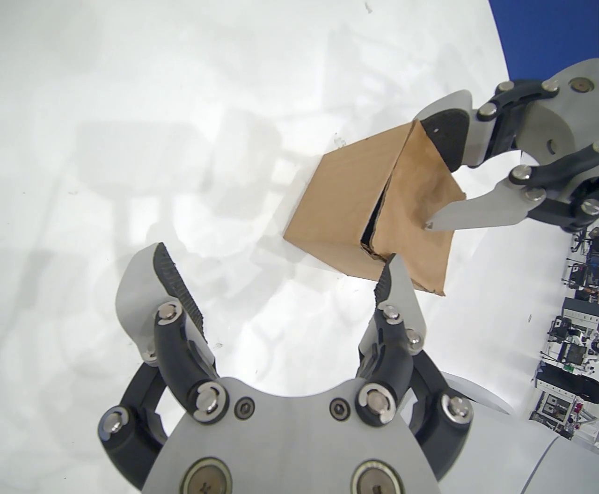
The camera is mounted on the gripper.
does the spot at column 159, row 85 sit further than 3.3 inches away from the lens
yes
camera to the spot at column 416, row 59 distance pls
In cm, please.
Around 22.7 centimetres.
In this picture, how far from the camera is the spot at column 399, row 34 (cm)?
Roughly 21.1 centimetres.
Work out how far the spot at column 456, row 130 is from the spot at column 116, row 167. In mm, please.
It comes to 198 millimetres.
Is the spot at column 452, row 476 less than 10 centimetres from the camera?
no
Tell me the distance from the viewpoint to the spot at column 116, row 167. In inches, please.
Estimated at 4.8 inches.
